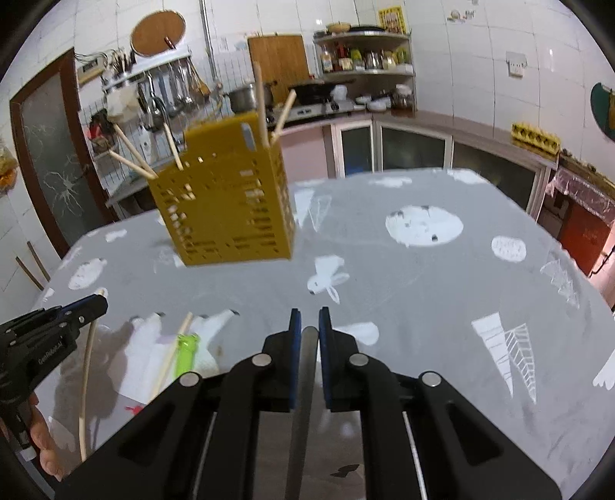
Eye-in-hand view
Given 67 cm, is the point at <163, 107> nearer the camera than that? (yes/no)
No

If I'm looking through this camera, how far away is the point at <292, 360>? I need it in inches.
It's about 3.0 in away.

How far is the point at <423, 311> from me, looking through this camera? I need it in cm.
The camera is 19.0 cm from the point at <423, 311>.

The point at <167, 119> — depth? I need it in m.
The camera is 1.055 m from the point at <167, 119>.

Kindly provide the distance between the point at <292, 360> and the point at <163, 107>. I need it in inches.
That's roughly 58.9 in.

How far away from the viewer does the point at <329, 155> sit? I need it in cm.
About 129.9 cm from the camera.

